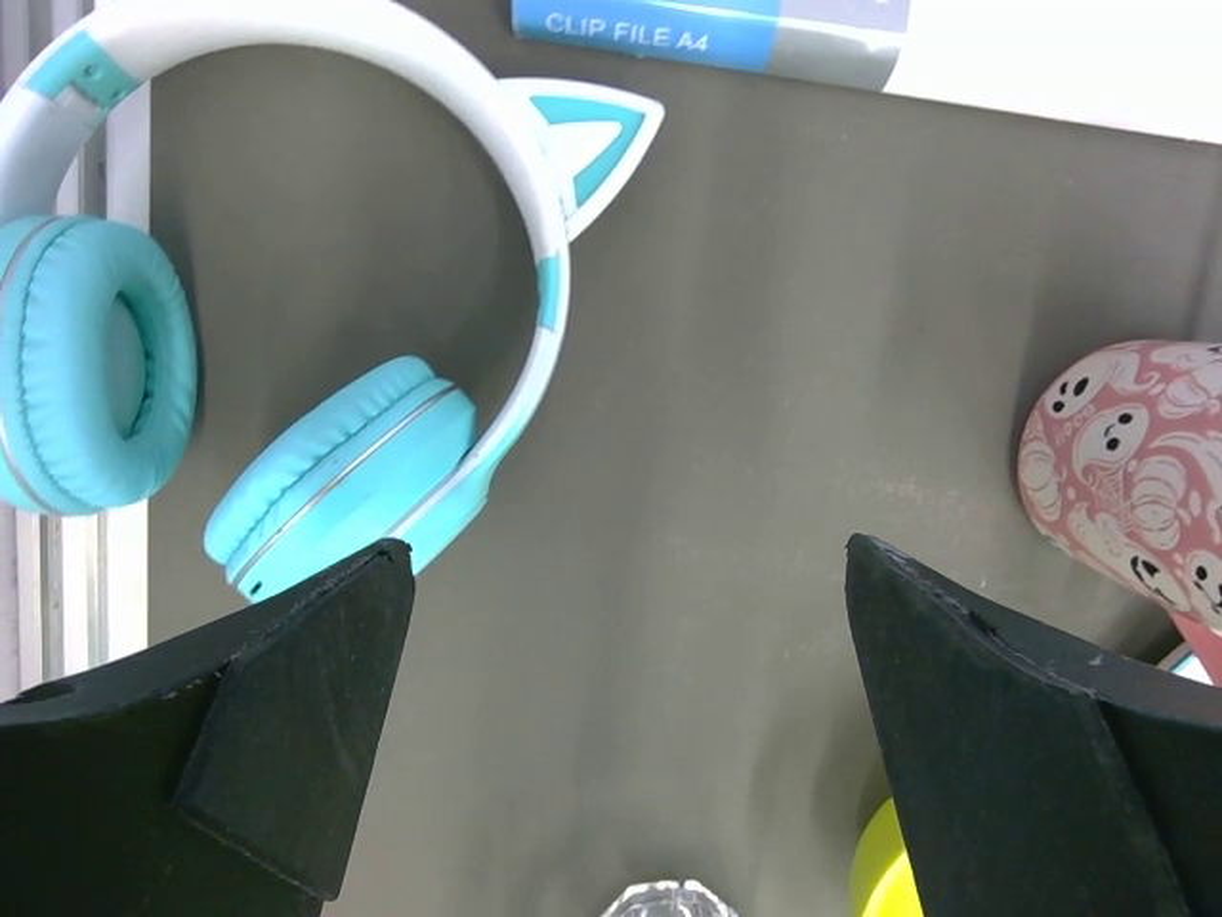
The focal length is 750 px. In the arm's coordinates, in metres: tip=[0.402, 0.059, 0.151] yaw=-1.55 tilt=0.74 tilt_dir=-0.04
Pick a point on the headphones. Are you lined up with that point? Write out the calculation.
Headphones: at (388, 459)
Spot straight below the gripper: (613, 464)
Gap right in the image ≈ -0.064 m
Gap up in the image ≈ 0.012 m
Image right, in the arm's axes = (cos(yaw), sin(yaw)) = (cos(-1.55), sin(-1.55)) = (0.021, -1.000)
Image up, in the arm's axes = (-sin(yaw), cos(yaw)) = (1.000, 0.021)
Move = gap right × image right + gap up × image up = -0.064 × (0.021, -1.000) + 0.012 × (1.000, 0.021) = (0.011, 0.064) m
Goal = tip + move = (0.402, 0.059) + (0.011, 0.064) = (0.413, 0.123) m
Length of the move = √(0.011² + 0.064²) = 0.065 m
Lined up (within 0.02 m)? 0.065 ≥ 0.02, so no
